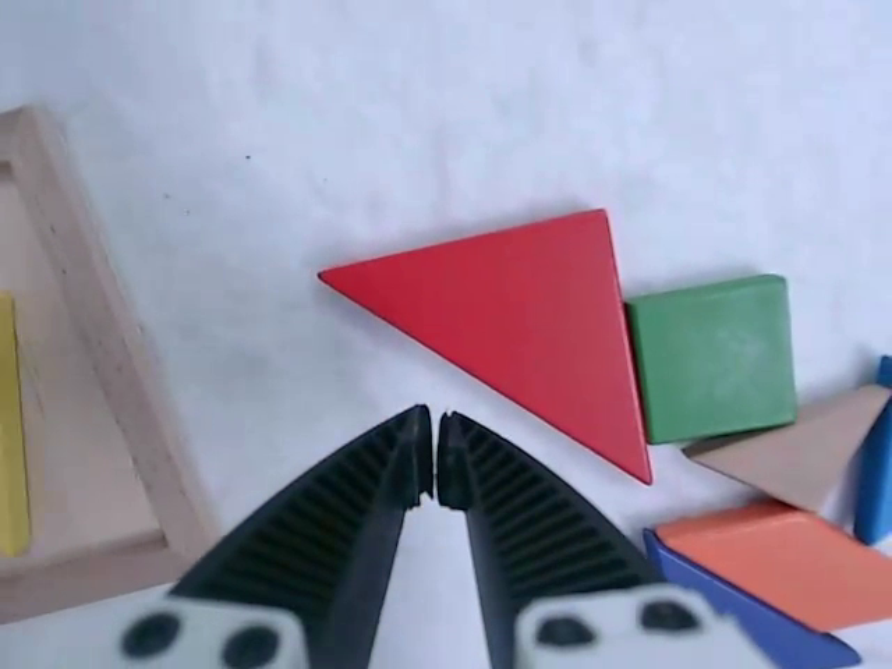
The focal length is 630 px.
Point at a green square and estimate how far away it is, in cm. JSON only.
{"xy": [711, 357], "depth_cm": 15.6}
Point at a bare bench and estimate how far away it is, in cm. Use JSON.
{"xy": [420, 84], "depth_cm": 15.5}
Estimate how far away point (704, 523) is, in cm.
17.1
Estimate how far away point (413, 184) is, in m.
0.160
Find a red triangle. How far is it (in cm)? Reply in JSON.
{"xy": [516, 314], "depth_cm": 15.8}
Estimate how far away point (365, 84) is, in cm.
15.5
